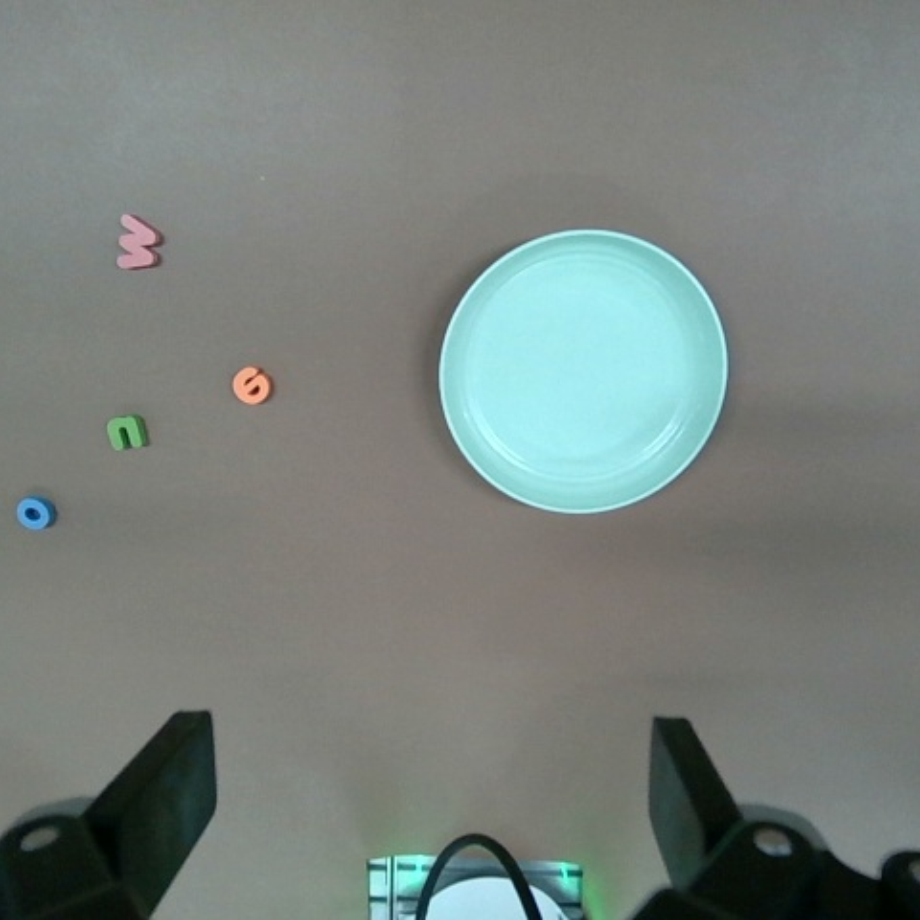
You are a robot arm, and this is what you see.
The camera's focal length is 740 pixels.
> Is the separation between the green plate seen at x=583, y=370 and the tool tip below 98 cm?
yes
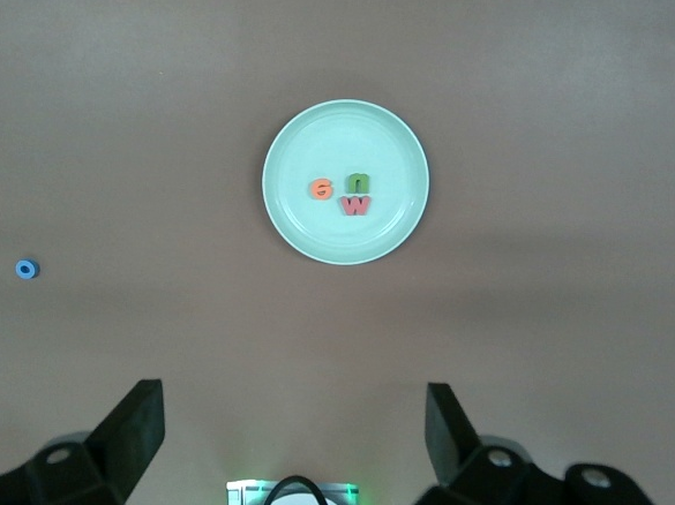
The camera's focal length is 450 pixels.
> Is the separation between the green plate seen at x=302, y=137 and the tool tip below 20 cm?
no
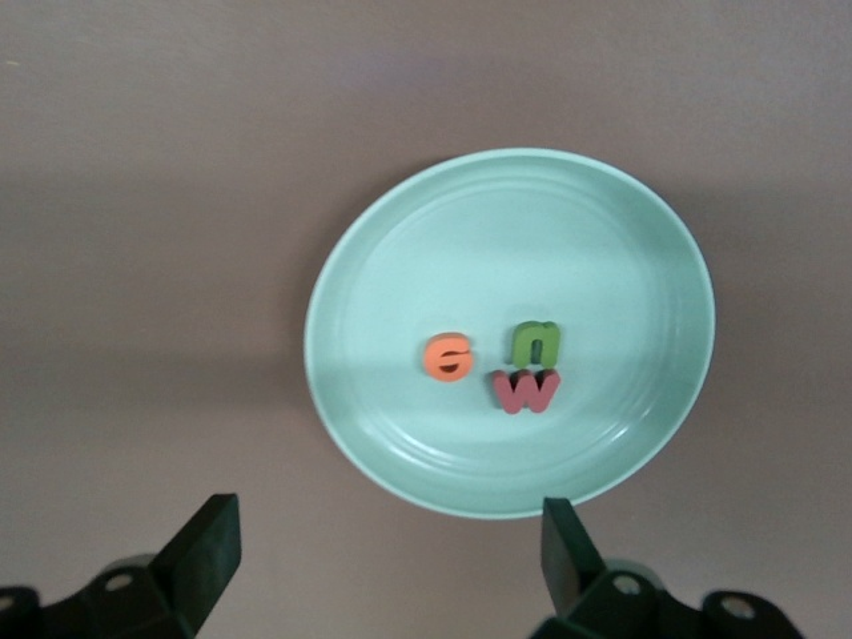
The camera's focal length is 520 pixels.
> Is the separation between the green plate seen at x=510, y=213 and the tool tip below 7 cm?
no
